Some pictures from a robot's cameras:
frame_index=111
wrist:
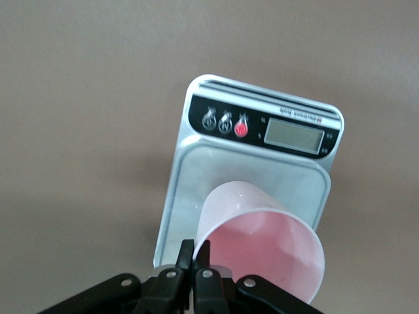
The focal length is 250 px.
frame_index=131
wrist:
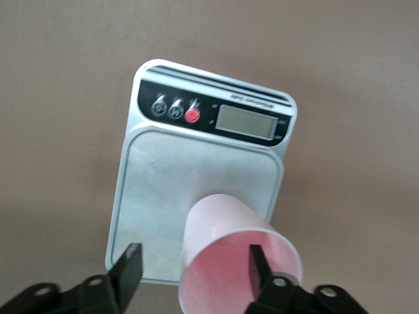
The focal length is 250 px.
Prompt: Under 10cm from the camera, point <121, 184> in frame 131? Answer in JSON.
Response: {"result": false}

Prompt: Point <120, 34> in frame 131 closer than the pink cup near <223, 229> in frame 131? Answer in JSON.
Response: {"result": false}

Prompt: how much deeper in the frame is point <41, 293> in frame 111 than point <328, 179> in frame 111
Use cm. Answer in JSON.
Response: {"result_cm": 5.0}

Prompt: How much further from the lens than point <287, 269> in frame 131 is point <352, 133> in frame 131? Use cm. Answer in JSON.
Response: {"result_cm": 9.8}

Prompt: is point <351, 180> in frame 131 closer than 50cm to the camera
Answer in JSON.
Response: {"result": true}

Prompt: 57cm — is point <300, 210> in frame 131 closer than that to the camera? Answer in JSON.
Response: {"result": true}

